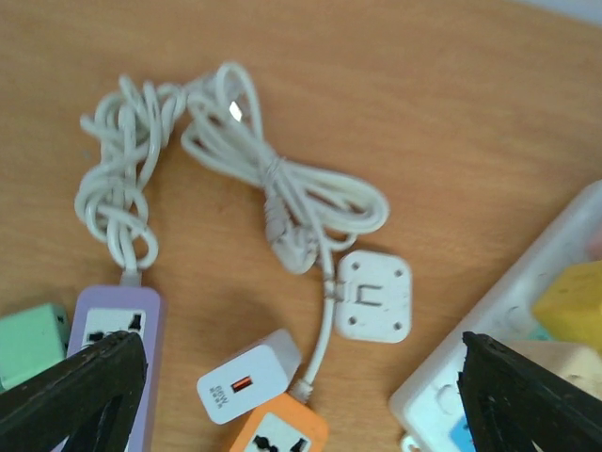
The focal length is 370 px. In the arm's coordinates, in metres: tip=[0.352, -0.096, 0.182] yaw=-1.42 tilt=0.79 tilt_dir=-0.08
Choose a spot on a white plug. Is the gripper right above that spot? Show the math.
White plug: pixel (260, 372)
Spot straight below the gripper: (252, 346)
Offset right in the image: about 0.004 m
Offset up in the image: about -0.014 m
Image right, in the arm's axes = (cos(yaw), sin(yaw)) = (cos(-1.42), sin(-1.42)) = (0.150, -0.989)
Image up, in the arm's axes = (-sin(yaw), cos(yaw)) = (0.989, 0.150)
Move = offset right * image right + offset up * image up = 0.004 * (0.150, -0.989) + (-0.014) * (0.989, 0.150) = (-0.013, -0.006) m
New position = tip + move = (0.352, -0.096) + (-0.013, -0.006) = (0.339, -0.102) m
Length of the move = sqrt((-0.013)^2 + (-0.006)^2) = 0.014 m
Lined up (within 0.02 m)? 0.014 < 0.02, so yes
